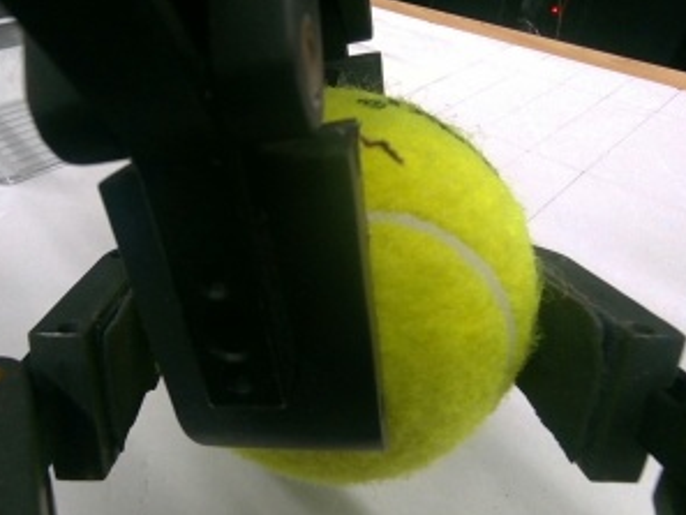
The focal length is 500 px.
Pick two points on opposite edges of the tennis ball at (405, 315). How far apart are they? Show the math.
Real span ≈ 4.6 cm
Edges: (366, 480), (450, 130)
Span in the image = sqrt((450 - 366)^2 + (480 - 130)^2) = 360 px
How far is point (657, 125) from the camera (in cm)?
28.9
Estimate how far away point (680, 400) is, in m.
0.063
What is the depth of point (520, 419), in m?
0.149
